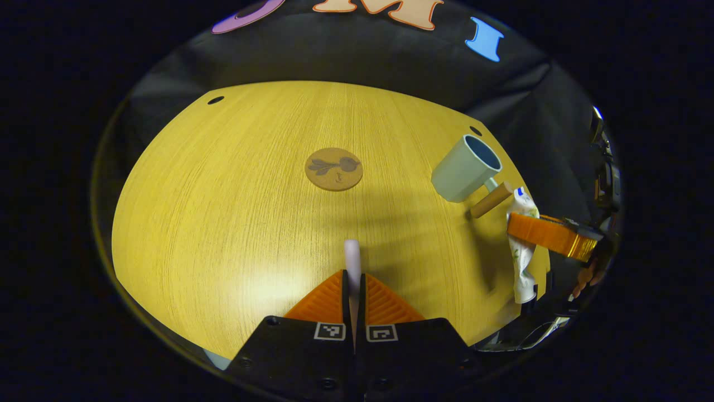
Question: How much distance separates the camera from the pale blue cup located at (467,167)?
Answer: 19.2cm

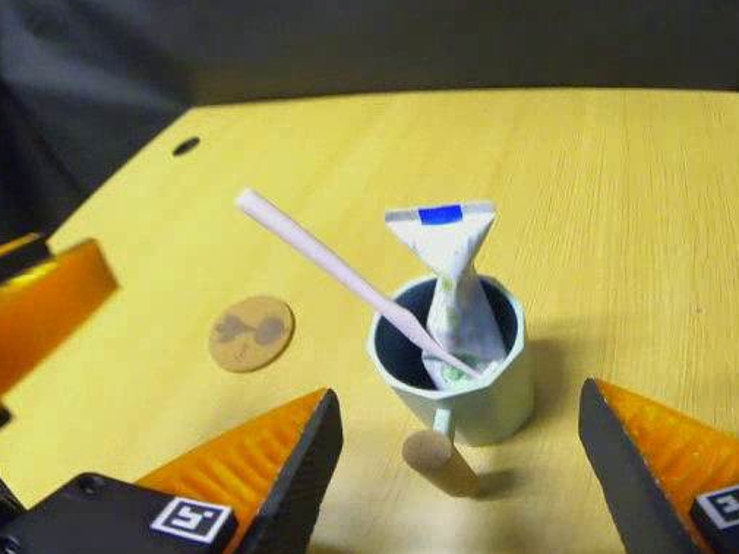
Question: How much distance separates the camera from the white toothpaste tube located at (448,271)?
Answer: 19.2cm

